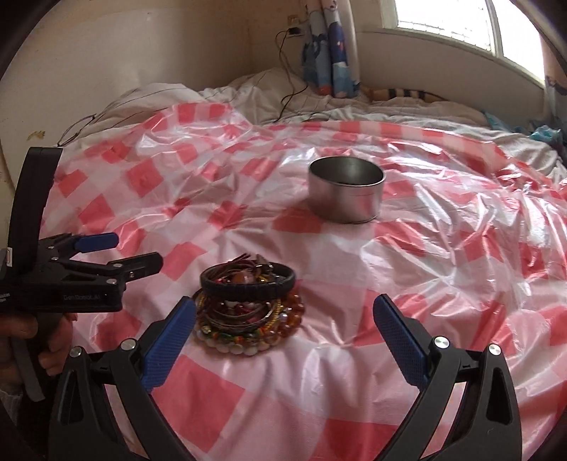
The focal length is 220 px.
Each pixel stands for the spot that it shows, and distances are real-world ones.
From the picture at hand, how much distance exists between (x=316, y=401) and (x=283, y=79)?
1008 mm

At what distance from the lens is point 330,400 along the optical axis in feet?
0.318

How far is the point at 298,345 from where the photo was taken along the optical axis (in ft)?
0.457

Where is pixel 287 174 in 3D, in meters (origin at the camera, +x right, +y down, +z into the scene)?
(0.004, -0.102, 0.342)

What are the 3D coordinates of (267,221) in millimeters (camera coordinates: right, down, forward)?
(-21, -20, 261)

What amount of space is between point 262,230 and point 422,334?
20.4cm

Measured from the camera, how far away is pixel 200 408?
0.099 metres

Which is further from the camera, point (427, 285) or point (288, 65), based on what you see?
point (288, 65)

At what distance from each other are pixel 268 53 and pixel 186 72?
20.36 inches

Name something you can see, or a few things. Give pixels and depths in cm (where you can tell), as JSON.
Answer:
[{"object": "bright window", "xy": [446, 17]}, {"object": "wall outlet", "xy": [296, 31]}, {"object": "bed", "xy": [407, 106], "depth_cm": 65.5}]

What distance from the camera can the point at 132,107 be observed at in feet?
1.139

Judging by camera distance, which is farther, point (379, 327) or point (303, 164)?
point (303, 164)

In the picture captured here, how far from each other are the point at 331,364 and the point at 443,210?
0.233 m

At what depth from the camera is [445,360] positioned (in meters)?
0.050

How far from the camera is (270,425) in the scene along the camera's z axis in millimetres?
90

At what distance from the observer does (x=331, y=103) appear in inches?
29.47

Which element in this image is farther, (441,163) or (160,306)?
(441,163)

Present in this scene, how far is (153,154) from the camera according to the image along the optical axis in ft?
1.055
